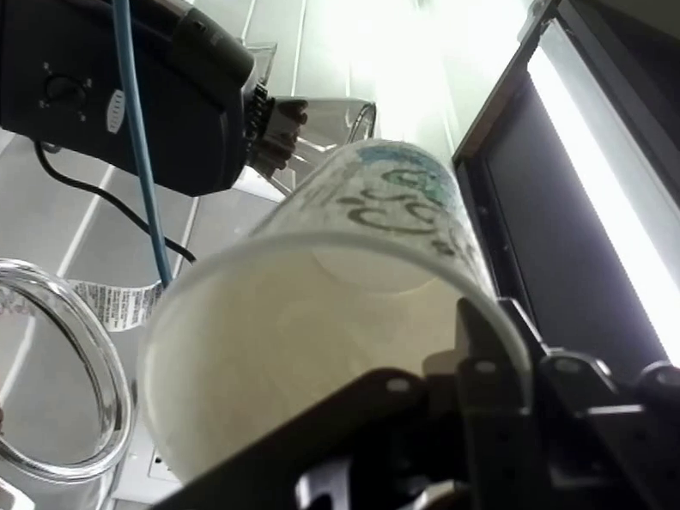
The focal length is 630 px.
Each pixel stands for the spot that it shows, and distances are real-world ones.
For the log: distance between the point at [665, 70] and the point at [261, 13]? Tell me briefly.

It's about 760 millimetres.

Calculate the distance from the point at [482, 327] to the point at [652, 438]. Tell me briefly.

Around 55 millimetres.

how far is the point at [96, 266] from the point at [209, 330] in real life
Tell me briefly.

I get 527 millimetres.

